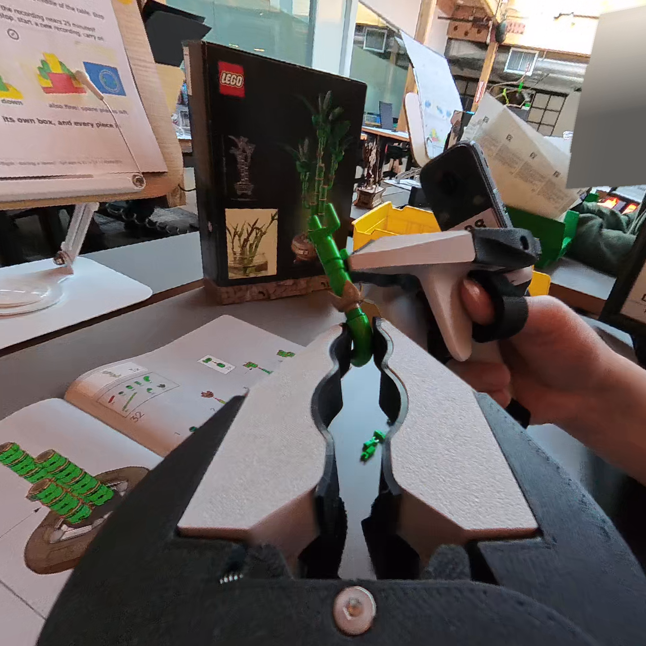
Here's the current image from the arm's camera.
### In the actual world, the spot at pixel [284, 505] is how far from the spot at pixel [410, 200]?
1136 mm

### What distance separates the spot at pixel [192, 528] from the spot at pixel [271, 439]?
23 mm

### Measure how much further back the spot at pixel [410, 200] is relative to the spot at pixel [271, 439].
1014 mm

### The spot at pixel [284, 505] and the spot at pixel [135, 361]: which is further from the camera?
the spot at pixel [135, 361]

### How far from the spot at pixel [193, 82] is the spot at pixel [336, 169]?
174 mm

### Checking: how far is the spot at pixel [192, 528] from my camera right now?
65 mm

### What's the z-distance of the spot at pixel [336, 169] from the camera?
489 mm

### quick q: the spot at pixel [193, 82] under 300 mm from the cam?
no

